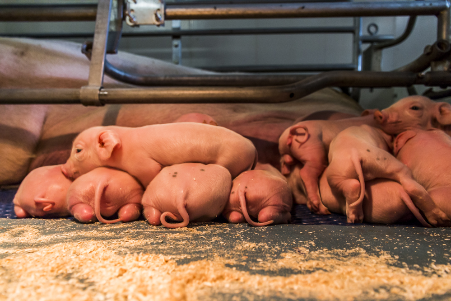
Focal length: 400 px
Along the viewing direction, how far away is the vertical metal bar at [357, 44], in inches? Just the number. 46.5
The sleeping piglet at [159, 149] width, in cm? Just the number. 8.1
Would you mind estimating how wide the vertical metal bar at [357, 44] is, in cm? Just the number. 2.6
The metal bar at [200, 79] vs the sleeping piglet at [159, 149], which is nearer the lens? sleeping piglet
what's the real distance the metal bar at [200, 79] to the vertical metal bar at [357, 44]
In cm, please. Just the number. 59.9
